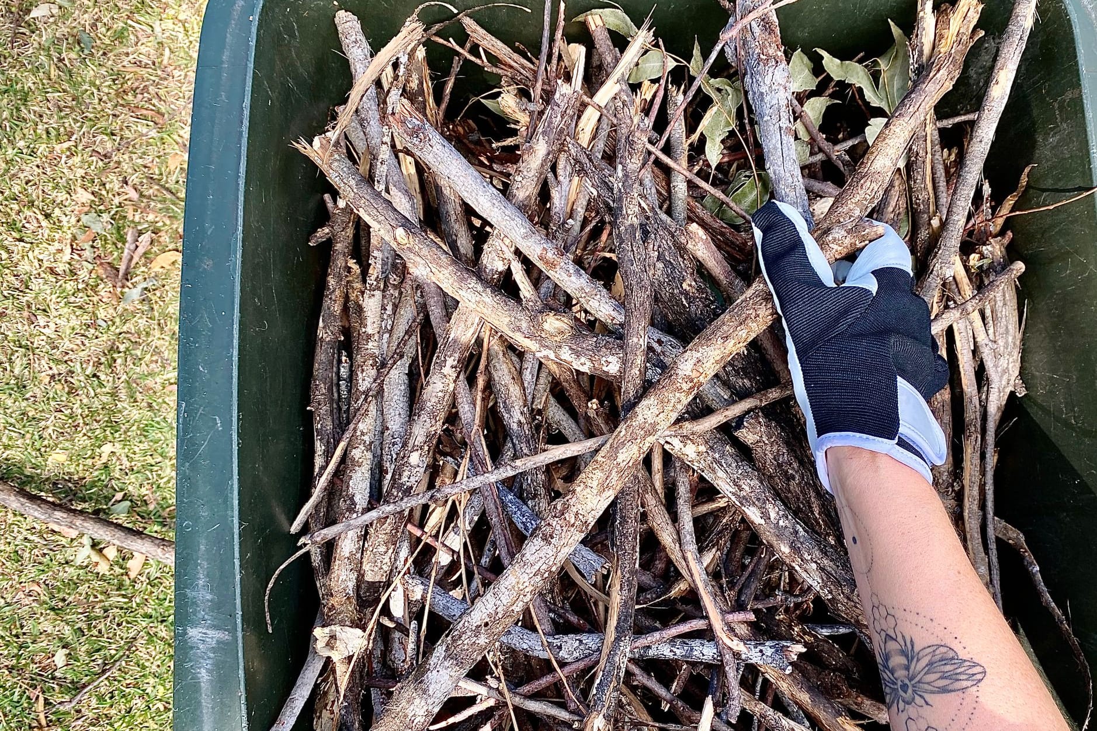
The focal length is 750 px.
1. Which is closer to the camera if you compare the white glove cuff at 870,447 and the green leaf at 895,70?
Pretty sure it's the white glove cuff.
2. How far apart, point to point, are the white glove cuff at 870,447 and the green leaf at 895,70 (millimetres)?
Around 253 millimetres.
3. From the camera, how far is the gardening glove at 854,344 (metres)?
That's 0.423 metres.
